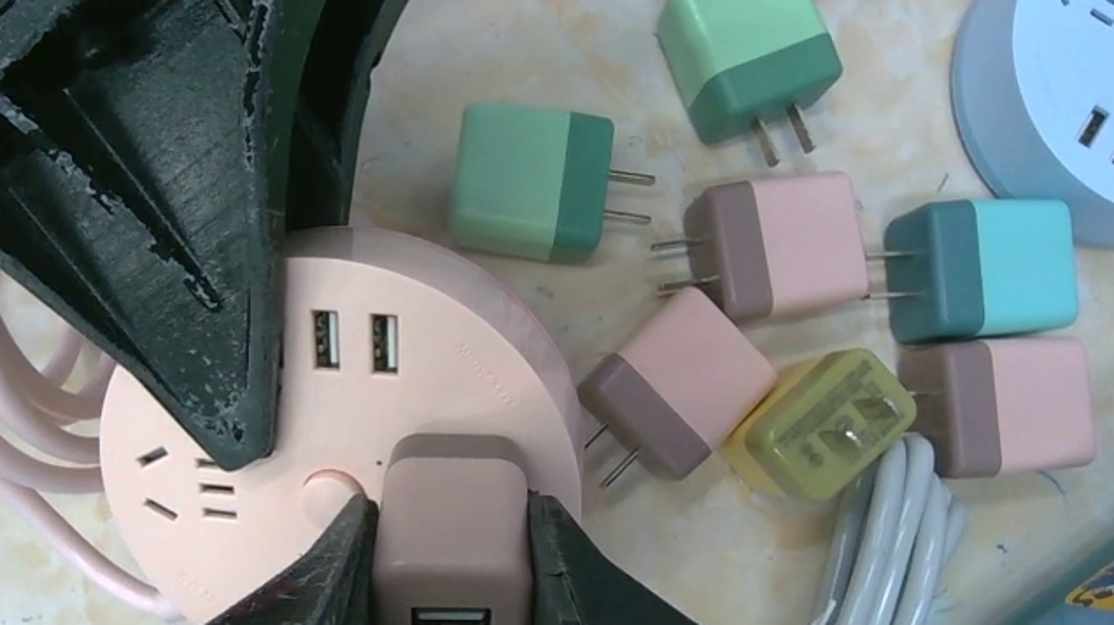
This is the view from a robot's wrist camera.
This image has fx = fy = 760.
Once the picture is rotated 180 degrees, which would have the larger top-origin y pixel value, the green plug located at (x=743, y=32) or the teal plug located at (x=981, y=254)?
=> the green plug
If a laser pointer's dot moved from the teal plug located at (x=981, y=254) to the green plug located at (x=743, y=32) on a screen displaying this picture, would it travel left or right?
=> left
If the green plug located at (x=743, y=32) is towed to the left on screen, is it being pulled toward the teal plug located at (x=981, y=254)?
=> no
